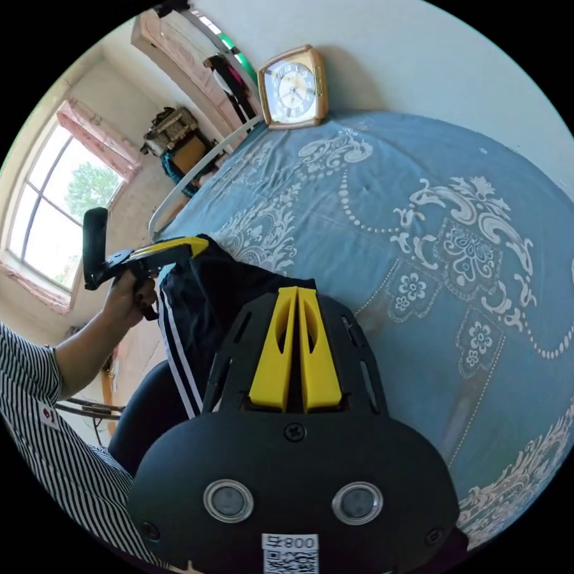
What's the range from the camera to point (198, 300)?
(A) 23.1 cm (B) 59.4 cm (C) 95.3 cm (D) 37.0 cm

(D)

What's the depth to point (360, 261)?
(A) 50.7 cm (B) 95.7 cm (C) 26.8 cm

(C)

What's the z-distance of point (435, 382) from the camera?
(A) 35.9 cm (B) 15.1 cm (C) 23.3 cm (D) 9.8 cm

(B)

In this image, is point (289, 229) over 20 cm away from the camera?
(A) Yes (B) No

(A)

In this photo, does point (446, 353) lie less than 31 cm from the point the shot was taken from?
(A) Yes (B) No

(A)

